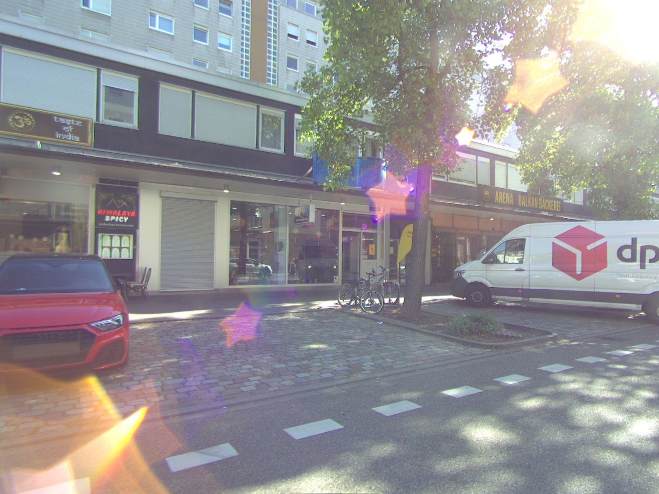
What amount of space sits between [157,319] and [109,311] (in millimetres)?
3574

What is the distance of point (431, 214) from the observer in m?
19.3

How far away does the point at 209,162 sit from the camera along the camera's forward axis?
13.6 metres

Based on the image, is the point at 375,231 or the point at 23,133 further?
the point at 375,231

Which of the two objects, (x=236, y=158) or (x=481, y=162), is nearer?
(x=236, y=158)

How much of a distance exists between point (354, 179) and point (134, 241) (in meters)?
7.32

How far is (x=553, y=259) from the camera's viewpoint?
11250mm

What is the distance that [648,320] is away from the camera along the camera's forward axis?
9914mm

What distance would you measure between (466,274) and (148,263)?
389 inches

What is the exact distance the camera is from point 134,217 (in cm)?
1239

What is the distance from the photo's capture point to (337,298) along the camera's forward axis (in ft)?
37.4

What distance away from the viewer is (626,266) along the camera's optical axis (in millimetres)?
10293

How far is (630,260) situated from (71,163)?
15294mm

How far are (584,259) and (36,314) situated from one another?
1194 cm

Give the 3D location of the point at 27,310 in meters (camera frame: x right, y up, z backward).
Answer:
(-3.36, -0.68, -4.57)

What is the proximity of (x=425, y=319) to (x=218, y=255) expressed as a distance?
763 centimetres

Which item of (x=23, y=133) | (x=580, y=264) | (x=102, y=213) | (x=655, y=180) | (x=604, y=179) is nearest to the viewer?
(x=23, y=133)

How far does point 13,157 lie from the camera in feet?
32.9

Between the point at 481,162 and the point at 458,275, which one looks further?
the point at 481,162

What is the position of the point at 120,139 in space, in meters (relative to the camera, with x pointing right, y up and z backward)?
(-6.28, 3.10, -12.29)

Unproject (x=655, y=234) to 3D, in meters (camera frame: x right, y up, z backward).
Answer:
(8.19, 0.31, -10.07)

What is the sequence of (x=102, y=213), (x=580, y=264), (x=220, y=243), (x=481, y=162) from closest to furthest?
(x=580, y=264), (x=102, y=213), (x=220, y=243), (x=481, y=162)

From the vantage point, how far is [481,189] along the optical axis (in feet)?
58.9
